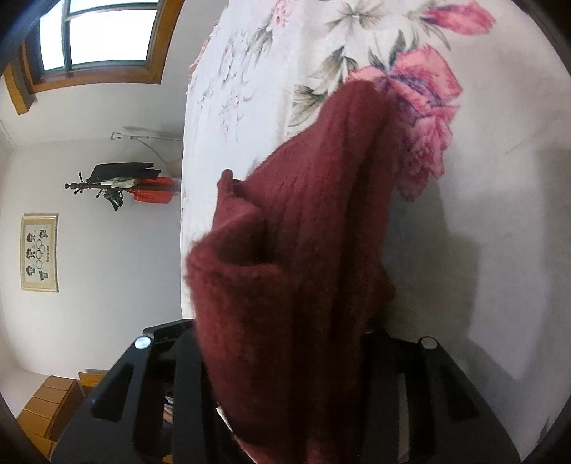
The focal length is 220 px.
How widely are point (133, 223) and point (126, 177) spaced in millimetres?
544

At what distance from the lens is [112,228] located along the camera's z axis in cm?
178.3

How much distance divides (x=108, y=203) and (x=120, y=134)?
0.874 meters

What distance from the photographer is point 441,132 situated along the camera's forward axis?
2.50 inches

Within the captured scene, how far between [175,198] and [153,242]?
557 millimetres

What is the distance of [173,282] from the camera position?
7.236 ft

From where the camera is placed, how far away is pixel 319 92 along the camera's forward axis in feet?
0.453

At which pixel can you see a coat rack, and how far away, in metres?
[114, 186], 1.602 metres

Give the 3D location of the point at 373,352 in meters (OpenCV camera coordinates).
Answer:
(0.032, 0.044, 0.067)

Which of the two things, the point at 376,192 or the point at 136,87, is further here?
the point at 136,87

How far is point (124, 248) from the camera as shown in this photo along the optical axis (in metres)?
1.870

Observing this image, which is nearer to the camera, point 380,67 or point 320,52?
point 380,67

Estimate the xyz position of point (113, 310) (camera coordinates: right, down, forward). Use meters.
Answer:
(-1.942, 0.859, 1.738)

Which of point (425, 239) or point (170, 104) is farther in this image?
point (170, 104)

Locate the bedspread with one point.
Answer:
(499, 214)

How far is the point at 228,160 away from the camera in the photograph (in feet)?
1.223

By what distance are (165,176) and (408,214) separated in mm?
2599

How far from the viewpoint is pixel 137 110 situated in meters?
1.691

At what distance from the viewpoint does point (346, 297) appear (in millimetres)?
76
